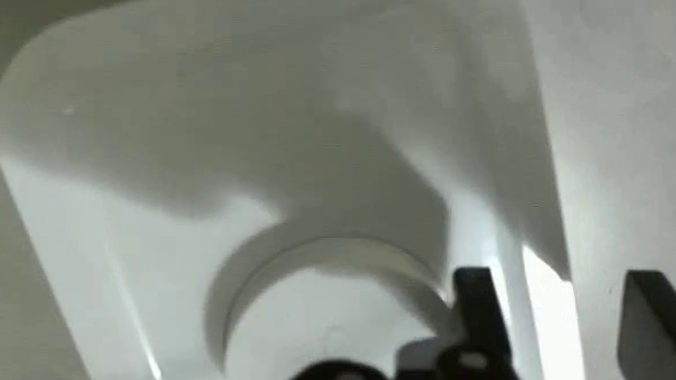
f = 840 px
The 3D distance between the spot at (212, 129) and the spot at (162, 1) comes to 27 millimeters.
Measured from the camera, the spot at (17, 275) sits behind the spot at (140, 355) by 167 millimeters.
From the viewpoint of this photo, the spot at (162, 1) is 169 millimeters away.
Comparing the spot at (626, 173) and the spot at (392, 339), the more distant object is the spot at (626, 173).
